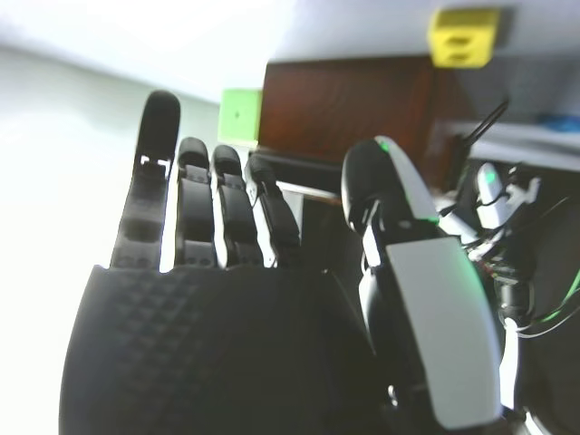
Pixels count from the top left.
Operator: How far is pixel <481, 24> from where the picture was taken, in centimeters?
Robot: 10.0 cm
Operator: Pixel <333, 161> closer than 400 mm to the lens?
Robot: yes
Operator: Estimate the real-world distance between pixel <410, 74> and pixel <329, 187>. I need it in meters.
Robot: 0.076 m
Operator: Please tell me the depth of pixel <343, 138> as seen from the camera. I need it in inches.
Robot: 7.1 in
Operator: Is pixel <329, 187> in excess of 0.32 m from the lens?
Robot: no
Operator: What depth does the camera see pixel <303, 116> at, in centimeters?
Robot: 19.6 cm
